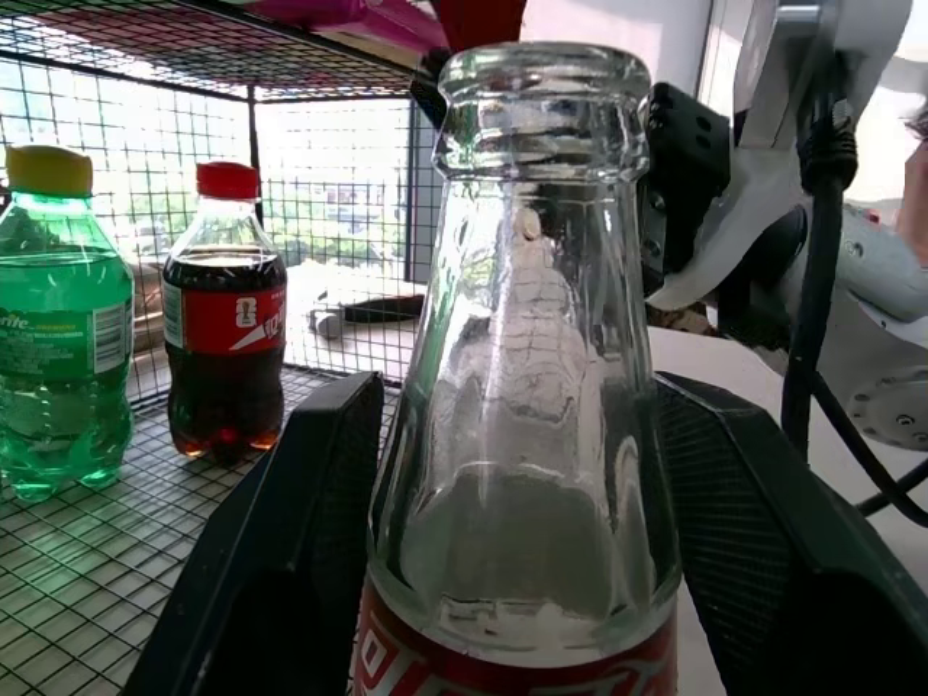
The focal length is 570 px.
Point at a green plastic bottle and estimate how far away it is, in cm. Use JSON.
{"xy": [60, 318], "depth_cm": 24.6}
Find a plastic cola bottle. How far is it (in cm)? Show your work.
Pixel: (225, 348)
Edge pixels: (224, 161), (224, 460)
Size in pixels = 460 − 161 = 299 px
Physical size ≈ 16.3 cm
Depth = focal length × physical size ÷ size in pixels = 570 × 16.3 ÷ 299 = 31.1 cm
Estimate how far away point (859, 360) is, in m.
0.21
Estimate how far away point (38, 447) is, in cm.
26.5
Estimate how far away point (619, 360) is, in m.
0.08
